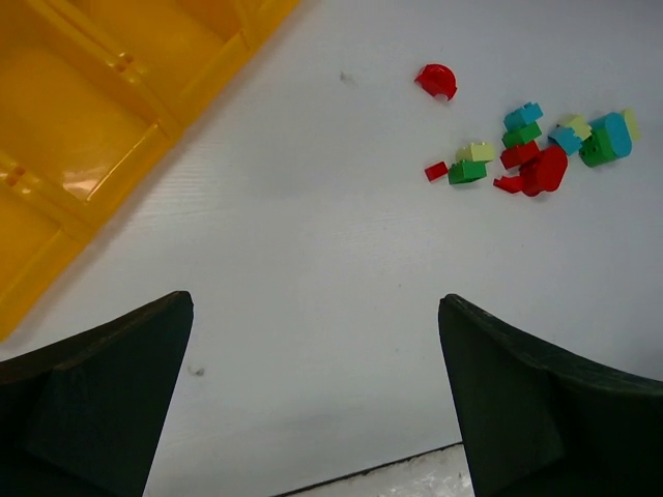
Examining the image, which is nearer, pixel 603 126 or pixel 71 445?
pixel 71 445

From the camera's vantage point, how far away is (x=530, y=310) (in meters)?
0.52

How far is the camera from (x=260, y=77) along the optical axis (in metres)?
0.43

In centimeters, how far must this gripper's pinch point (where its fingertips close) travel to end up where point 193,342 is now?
28.7

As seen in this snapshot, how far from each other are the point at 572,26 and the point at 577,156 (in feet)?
0.62

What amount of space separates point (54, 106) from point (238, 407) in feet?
1.10

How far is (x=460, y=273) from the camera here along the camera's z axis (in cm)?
48.9

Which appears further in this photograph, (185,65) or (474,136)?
(474,136)

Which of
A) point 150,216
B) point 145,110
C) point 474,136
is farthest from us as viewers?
point 474,136

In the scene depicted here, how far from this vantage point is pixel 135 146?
0.35 meters

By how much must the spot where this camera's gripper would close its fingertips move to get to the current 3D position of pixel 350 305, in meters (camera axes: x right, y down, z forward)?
(0.031, 0.039, 0.297)

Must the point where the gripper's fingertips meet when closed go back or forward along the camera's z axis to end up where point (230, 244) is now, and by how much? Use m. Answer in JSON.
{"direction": "forward", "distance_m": 0.265}

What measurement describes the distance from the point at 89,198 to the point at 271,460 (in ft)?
1.00

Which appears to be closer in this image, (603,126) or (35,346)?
(35,346)

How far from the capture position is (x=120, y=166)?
0.35 meters

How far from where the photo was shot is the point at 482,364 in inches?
4.18

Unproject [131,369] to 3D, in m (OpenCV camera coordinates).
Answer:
(-0.051, 0.030, 0.105)

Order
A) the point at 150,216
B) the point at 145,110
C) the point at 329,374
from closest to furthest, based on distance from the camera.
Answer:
the point at 145,110, the point at 150,216, the point at 329,374

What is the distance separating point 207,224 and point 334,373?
20.6 centimetres

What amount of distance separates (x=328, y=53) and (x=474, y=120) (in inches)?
7.92

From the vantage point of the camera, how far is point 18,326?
35.6 centimetres

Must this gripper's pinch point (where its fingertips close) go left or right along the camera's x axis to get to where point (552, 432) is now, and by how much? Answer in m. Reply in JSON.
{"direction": "right", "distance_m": 0.046}

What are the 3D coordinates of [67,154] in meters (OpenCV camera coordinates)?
(-0.241, -0.093, 0.372)

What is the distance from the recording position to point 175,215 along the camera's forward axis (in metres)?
0.40

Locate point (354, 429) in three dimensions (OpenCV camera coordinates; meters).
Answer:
(0.030, 0.189, 0.439)

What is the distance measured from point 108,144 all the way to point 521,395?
0.41 m

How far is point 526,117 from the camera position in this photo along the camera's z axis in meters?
0.50
